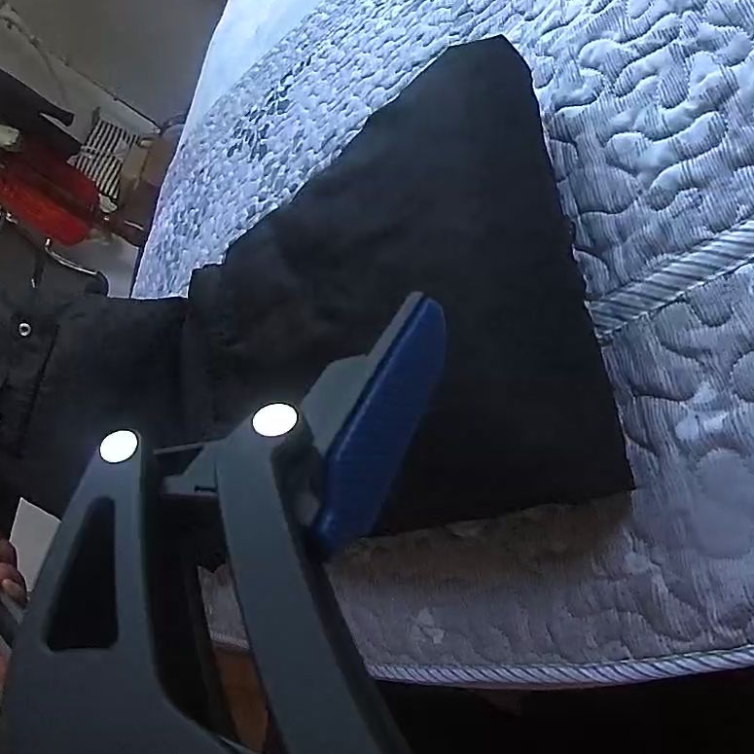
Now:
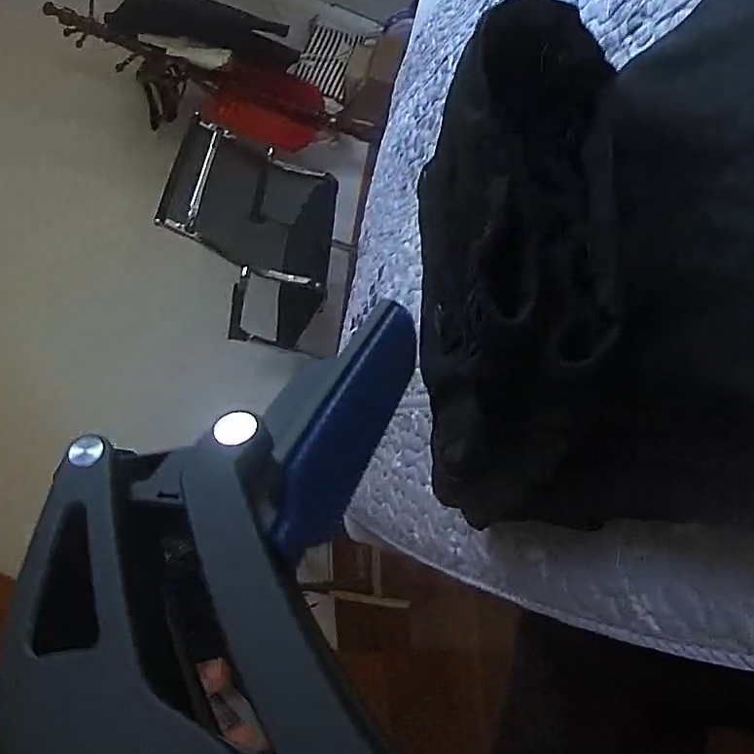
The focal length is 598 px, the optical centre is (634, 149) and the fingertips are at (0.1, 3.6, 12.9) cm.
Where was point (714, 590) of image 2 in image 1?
[384, 609]
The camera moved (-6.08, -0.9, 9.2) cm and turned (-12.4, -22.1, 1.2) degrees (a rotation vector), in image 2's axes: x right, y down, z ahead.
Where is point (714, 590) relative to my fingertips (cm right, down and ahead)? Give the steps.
Match in image 1: (384, 609)
Lens distortion: too large to triangulate
Estimated depth: about 21.3 cm
Right of the camera: about 3.6 cm
Down from the camera: about 19.8 cm
From the fingertips = (right, down, depth) - fingertips = (3.6, 19.8, 21.3) - (0.1, 3.6, 12.9) = (3.5, 16.2, 8.4) cm
Between the fingers? no
